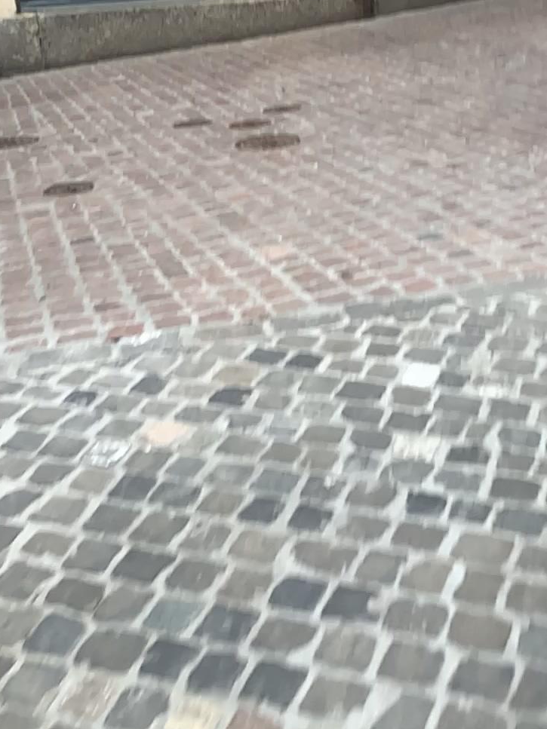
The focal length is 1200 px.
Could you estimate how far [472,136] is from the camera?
467 centimetres

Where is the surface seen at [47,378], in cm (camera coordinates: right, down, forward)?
(-54, 3, 296)

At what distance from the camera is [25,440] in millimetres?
2690

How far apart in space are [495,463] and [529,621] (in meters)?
0.48

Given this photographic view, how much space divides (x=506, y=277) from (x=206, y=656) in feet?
5.28

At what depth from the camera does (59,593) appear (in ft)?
7.23

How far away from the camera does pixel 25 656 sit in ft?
6.83

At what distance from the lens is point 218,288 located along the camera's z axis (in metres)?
3.40

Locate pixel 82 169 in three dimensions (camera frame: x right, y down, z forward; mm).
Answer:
(-777, -795, 4894)

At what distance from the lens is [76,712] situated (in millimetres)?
1959

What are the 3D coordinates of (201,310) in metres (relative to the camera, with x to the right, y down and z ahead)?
(-0.19, -0.15, 3.26)

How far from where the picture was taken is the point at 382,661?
196 cm

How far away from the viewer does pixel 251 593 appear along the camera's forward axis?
2.14 metres

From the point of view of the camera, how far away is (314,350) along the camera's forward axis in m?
2.95
